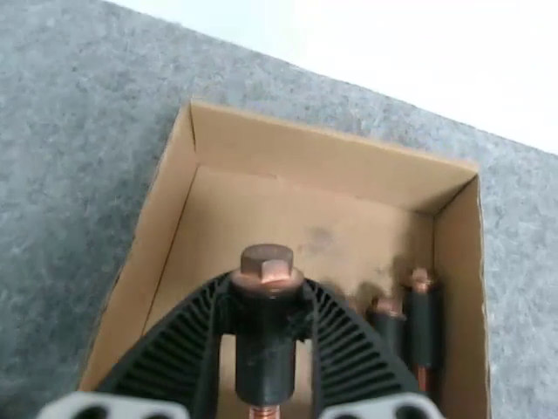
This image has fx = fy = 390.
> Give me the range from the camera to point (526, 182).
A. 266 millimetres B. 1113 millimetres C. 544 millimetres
A.
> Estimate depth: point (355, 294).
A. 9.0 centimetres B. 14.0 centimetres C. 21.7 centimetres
C.
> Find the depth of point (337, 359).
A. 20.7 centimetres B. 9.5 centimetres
B.
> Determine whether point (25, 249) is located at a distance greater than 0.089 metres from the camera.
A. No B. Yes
B.
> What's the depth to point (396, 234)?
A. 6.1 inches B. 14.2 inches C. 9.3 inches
C.
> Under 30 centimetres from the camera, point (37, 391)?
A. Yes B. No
A.
